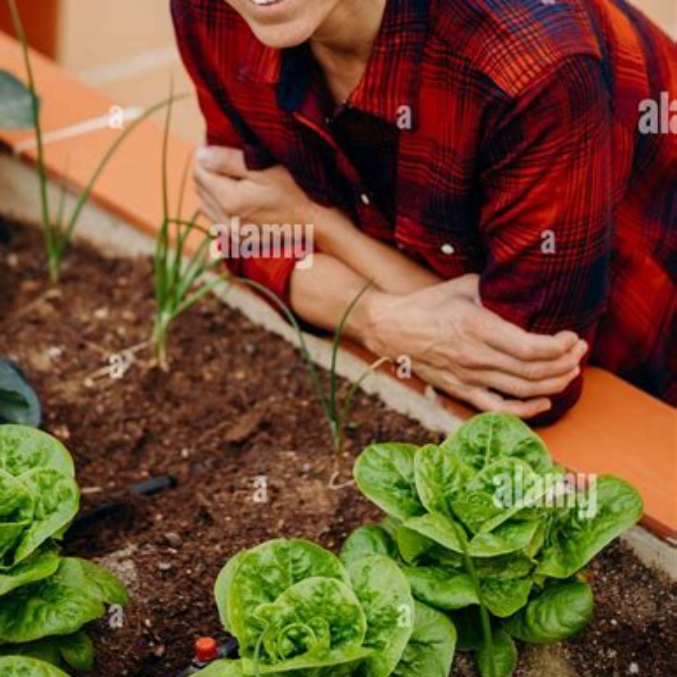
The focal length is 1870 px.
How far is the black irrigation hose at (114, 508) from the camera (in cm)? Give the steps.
Edges: (67, 529), (174, 476)
Actual size ≈ 14.5 cm
Apparent size = √((174 − 67)² + (529 − 476)²) = 119 px
Distance from the camera = focal length × actual size / apparent size = 1870 × 14.5 / 119 = 227.9 cm
